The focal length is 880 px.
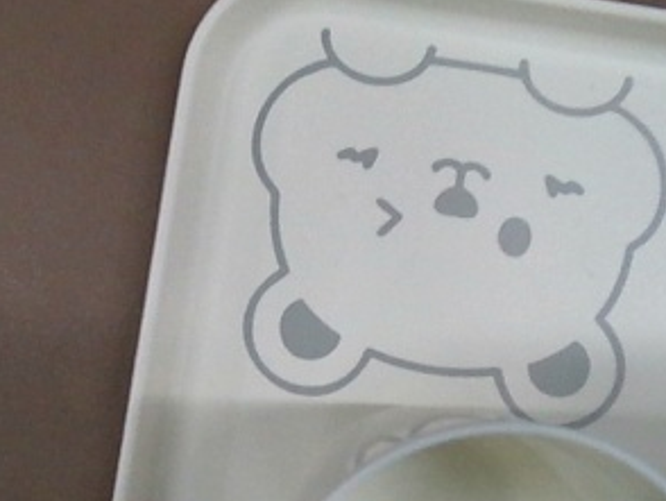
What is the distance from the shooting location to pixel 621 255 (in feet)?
0.714

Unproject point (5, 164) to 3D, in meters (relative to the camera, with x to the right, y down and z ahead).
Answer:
(-0.082, -0.021, 0.222)

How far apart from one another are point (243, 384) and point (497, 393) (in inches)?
2.44

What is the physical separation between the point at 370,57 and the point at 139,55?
58 millimetres

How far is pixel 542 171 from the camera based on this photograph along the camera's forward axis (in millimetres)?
219

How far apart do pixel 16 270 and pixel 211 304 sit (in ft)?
0.164

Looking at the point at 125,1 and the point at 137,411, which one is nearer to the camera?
the point at 137,411

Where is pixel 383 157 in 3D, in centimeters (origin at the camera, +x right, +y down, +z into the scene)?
(1.3, -2.3, 21.9)

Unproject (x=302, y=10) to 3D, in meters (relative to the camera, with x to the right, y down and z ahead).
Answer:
(-0.008, -0.059, 0.220)

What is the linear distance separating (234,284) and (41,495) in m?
0.071

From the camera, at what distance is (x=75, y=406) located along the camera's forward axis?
21.5 centimetres

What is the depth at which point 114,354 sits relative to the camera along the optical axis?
217 millimetres

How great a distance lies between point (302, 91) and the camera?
0.722 feet

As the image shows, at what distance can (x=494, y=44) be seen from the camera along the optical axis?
222mm

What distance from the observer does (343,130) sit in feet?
0.720

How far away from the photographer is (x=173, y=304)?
0.212 meters

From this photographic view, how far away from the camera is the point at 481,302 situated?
216 mm

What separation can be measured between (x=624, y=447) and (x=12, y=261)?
158 millimetres

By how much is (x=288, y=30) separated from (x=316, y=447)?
0.338 ft
